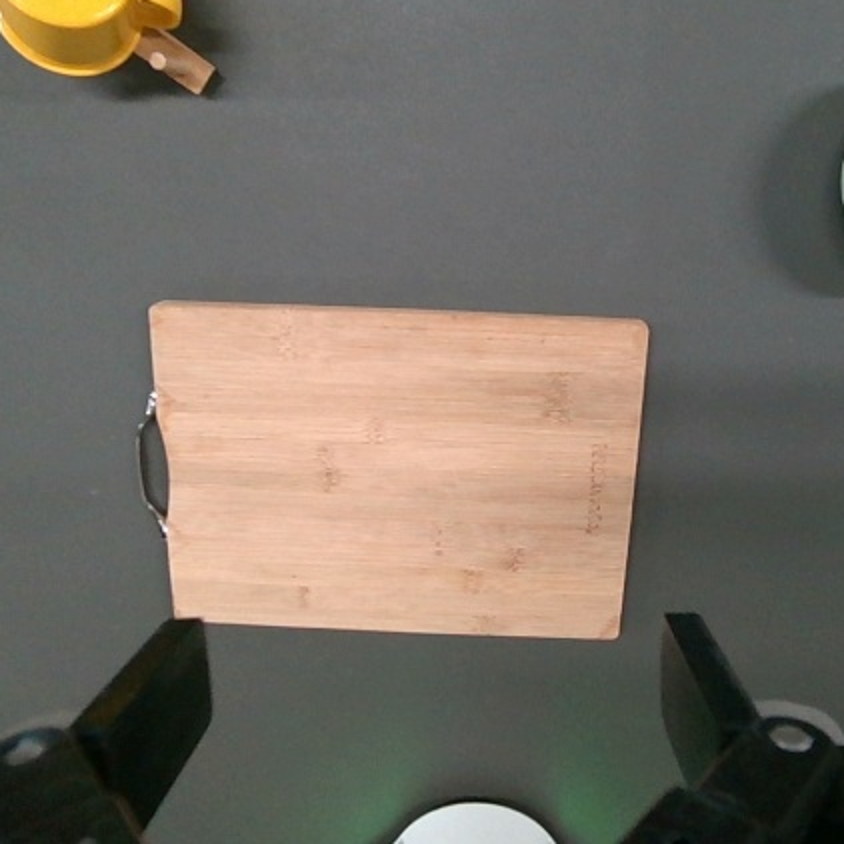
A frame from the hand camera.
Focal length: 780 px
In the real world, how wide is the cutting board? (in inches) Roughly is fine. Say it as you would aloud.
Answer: Thirteen inches
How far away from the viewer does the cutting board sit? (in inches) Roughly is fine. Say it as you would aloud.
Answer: Twenty-one inches
